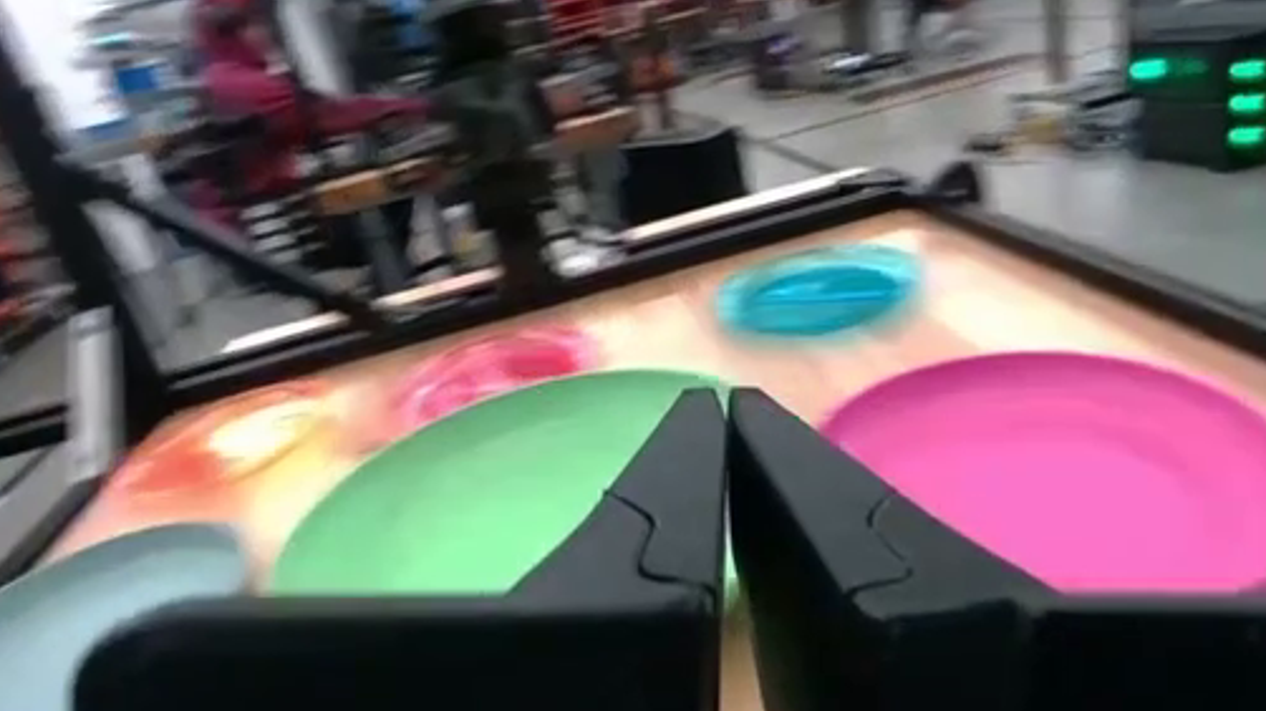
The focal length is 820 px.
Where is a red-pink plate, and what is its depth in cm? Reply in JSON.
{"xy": [500, 364], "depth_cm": 62.9}
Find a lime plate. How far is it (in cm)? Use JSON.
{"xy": [450, 515], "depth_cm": 42.8}
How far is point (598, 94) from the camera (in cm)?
63.4
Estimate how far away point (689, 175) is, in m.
2.516
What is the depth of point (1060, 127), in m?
3.438
